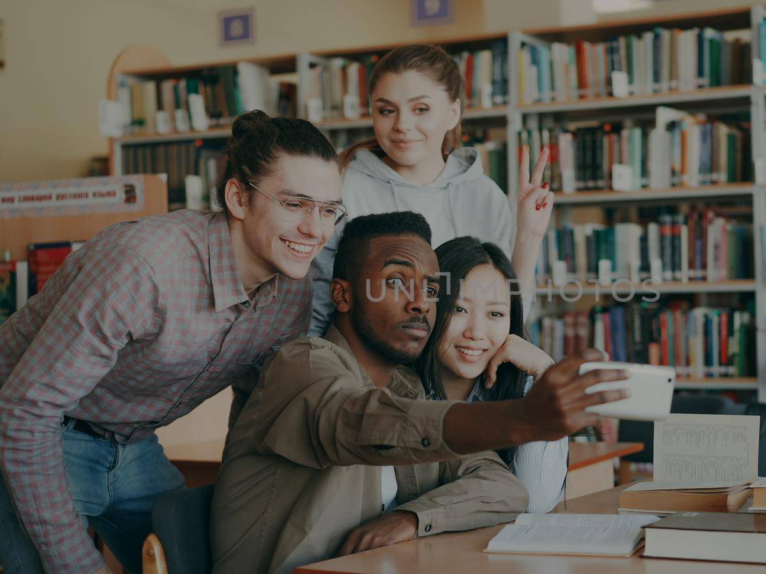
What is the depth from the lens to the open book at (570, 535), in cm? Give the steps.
Edge pixels: (492, 538), (643, 538)
Physical span parallel to the image plane: about 22.7 cm
Span in pixels = 643 - 492 = 151 px
Focal length: about 990 px
Depth = focal length * physical span / span in pixels = 990 * 22.7 / 151 = 148.8 cm
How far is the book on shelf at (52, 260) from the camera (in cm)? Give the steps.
Edge pixels: (80, 241), (29, 296)
Physical span parallel to the image plane: about 26.2 cm
Span in pixels = sqrt((80 - 29)^2 + (296 - 241)^2) = 75 px
Depth = focal length * physical span / span in pixels = 990 * 26.2 / 75 = 345.8 cm
